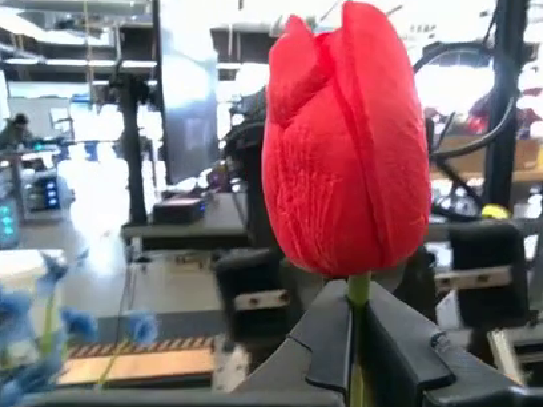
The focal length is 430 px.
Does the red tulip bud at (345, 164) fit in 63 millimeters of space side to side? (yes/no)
Yes.

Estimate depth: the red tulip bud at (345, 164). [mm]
83 millimeters.

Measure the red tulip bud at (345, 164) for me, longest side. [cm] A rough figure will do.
5 centimeters.

